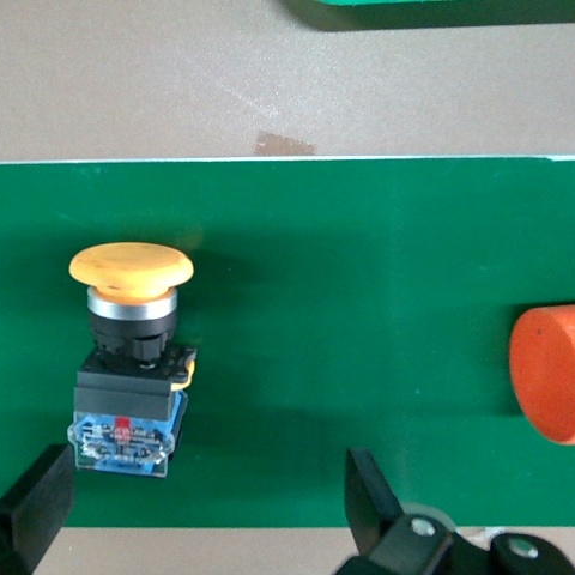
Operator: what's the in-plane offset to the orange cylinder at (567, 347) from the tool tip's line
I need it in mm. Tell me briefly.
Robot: 115 millimeters right and 43 millimeters up should do it.
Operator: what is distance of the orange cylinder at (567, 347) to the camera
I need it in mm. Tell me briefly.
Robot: 148 millimeters.
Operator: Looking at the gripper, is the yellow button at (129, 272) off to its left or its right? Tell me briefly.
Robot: Hmm, left.
